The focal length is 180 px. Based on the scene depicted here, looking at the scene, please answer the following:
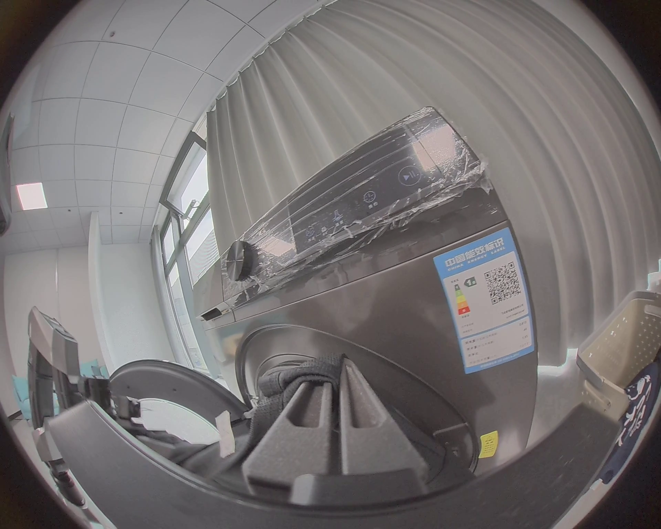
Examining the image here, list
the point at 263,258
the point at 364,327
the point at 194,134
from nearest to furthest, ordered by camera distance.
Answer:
1. the point at 364,327
2. the point at 263,258
3. the point at 194,134

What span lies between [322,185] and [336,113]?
2.719 feet

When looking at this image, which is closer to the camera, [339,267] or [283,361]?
[339,267]

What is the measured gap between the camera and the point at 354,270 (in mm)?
166

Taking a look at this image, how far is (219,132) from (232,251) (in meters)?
1.722

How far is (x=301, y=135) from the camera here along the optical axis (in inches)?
31.91

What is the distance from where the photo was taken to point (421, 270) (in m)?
0.137

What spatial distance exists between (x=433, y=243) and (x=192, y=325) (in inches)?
125.33

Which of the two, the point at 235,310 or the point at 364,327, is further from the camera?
the point at 235,310

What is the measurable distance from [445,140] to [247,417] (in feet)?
1.818

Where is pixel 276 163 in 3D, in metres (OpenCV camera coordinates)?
(-0.302, -0.551, 0.882)

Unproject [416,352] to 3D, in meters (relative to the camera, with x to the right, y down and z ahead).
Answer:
(0.078, 0.081, 0.145)

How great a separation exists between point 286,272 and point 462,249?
174 mm

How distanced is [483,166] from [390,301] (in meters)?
0.132

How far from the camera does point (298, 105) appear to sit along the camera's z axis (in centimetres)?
81.5

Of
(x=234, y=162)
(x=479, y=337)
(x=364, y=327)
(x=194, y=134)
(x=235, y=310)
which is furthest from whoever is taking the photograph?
(x=194, y=134)

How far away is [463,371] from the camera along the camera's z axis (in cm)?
12.2

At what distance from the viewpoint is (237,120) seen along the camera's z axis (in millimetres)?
1074

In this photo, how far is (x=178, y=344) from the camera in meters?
2.709

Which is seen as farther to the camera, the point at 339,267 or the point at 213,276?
the point at 213,276

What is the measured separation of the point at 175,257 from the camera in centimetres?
231.8

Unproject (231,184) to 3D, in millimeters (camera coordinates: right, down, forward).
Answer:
(-693, -556, 1084)

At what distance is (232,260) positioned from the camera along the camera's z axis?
0.245m
